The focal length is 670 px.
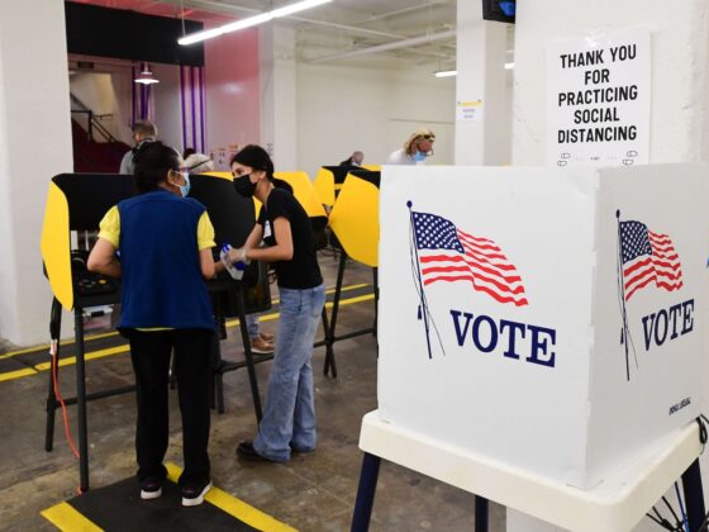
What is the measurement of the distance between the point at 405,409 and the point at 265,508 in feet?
5.25

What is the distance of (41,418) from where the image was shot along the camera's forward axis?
3.48m

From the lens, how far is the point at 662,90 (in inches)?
57.0

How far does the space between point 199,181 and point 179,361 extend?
49.9 inches

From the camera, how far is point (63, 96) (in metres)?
4.75

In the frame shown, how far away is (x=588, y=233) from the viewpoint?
97 cm

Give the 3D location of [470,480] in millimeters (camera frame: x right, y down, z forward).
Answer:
(193, 357, 1124)

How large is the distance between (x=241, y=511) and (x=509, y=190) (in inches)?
77.8

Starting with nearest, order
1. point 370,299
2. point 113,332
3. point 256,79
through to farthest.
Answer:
point 113,332, point 370,299, point 256,79

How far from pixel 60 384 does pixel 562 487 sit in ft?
11.8

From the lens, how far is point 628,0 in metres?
1.47

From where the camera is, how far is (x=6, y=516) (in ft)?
8.35

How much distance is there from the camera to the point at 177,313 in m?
2.44

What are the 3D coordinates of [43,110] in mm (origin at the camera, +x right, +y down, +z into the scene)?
(-2154, -1074, 4668)

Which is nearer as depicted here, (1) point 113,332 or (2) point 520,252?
(2) point 520,252

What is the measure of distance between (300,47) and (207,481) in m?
11.3

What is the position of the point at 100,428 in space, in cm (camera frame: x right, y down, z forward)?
(-127, 81, 336)

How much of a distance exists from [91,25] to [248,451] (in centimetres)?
859

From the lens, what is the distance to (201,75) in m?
13.8

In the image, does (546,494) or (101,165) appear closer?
(546,494)

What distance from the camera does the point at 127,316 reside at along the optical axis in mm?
2413

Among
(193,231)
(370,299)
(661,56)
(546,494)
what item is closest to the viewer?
(546,494)

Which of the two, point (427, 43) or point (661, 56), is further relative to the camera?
point (427, 43)
